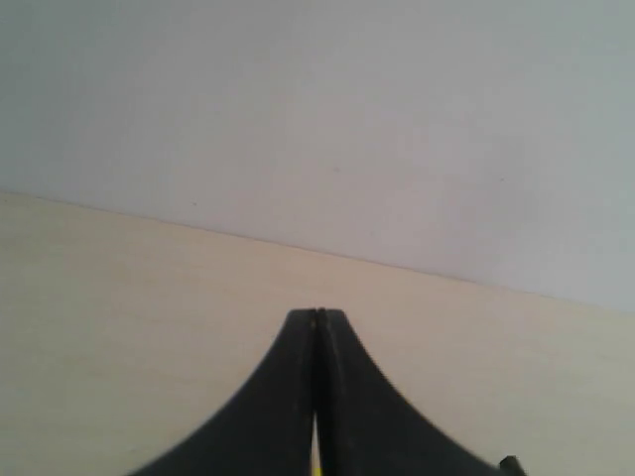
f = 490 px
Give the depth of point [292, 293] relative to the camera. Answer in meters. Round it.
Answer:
0.58
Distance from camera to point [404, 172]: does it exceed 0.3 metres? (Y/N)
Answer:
Y
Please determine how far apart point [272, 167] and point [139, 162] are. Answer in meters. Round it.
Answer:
0.17
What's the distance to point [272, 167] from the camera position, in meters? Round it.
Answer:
0.63
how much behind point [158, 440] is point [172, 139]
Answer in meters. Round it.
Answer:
0.26
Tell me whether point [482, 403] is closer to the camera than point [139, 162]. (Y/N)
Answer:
Y
